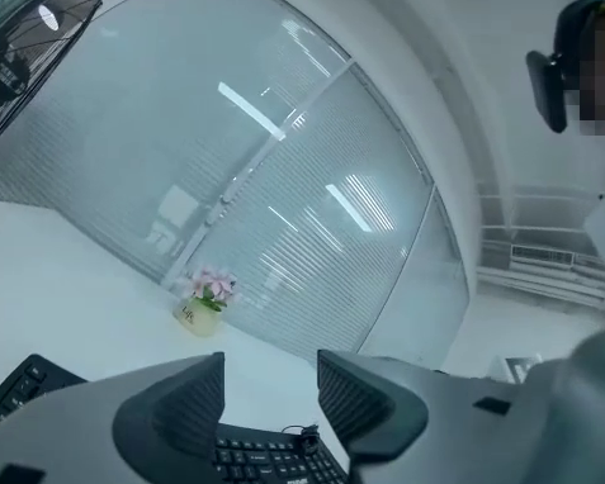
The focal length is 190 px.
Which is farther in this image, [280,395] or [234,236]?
[234,236]

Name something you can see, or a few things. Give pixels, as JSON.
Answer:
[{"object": "glass wall", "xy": [241, 161]}]

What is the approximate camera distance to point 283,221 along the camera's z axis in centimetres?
68.6

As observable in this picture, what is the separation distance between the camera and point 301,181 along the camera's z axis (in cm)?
71.6

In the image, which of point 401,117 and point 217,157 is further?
point 401,117

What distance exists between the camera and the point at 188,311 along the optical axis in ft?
1.185

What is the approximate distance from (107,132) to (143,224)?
1.090 feet

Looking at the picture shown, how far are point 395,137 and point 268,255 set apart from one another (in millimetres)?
1006

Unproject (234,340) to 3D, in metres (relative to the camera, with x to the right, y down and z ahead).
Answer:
(-0.201, 0.301, 0.509)

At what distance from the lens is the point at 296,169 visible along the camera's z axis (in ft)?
2.305

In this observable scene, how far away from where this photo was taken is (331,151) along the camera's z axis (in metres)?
0.786

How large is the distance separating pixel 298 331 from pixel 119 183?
84.4 cm

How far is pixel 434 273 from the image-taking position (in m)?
1.402

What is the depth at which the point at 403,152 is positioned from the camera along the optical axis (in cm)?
107.9

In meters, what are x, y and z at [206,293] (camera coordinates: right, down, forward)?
(-0.201, 0.108, 0.359)

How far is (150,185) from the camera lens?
0.449 meters

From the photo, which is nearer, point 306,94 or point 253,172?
point 253,172

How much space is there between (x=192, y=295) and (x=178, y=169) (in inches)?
15.81
